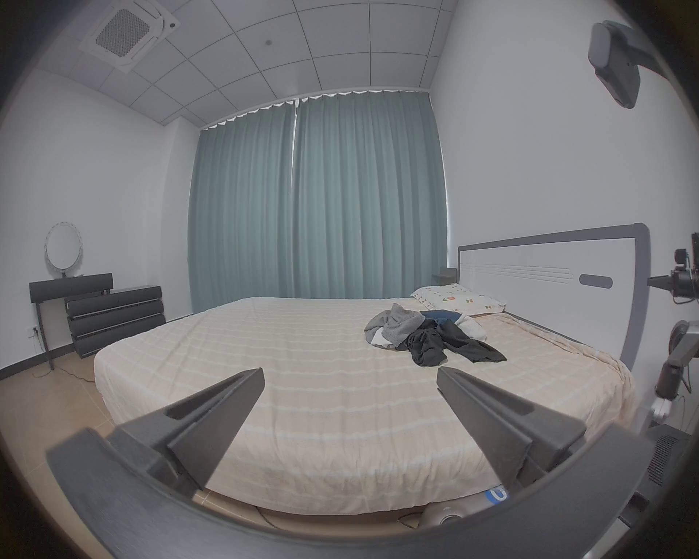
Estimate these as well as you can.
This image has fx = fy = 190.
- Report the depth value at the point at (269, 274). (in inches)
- Estimated at 81.3 in.
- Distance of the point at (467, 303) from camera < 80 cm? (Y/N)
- N
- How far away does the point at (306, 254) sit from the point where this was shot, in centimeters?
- 200.9 cm.
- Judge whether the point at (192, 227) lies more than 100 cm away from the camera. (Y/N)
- Y
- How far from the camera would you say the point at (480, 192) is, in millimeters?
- About 1163 mm.
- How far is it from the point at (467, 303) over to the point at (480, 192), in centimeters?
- About 85.8 cm, straight-line.
